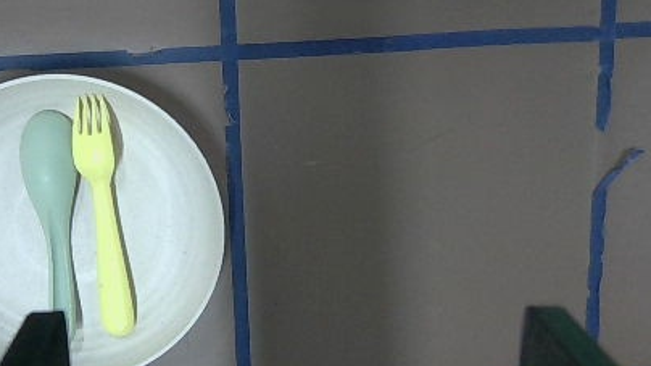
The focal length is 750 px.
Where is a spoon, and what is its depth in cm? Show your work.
Position in the image: (49, 168)
Edges: (42, 112), (69, 341)
Apparent size = sqrt((69 - 42)^2 + (341 - 112)^2) = 231 px
Real size ≈ 15.0 cm
Distance = focal length * real size / apparent size = 750 * 15.0 / 231 = 48.7 cm
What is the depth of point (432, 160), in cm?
48.2
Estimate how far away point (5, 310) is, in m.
0.492
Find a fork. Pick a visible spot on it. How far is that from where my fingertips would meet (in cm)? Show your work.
Where the fingertips would meet: at (292, 328), depth ≈ 15.9 cm
Fork: at (91, 136), depth ≈ 45.5 cm
Forward = object depth - fingertip depth = 45.5 - 15.9 = 29.6 cm
Right of the fingertips ≈ -10.1 cm
Down from the fingertips ≈ -4.4 cm
Distance = sqrt(forward^2 + right^2 + down^2) = sqrt(29.6^2 + (-10.1)^2 + (-4.4)^2) = 31.6 cm
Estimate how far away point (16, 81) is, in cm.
44.2
